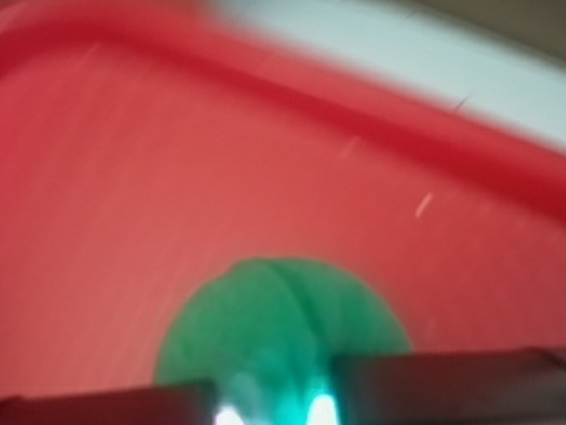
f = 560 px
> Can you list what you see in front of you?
I can see a rounded green object, a red tray with a raised rim, and part of my gripper.
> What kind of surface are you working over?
I'm over a smooth red surface with a raised rim, like a tray.
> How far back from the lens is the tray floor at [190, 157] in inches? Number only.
7.2
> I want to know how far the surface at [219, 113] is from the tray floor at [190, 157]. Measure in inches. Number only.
0.7
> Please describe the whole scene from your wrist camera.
The view is blurry and mostly filled by a red tray, with its raised rim running across the upper part. A rounded green object is at the bottom, close to the dark gripper parts, with bright spots of light below it. Beyond the rim there is a pale strip and a darker brownish area in the corner.
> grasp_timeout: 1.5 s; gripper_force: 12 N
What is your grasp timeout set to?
1.5 seconds
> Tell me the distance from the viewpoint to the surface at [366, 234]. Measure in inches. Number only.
7.0
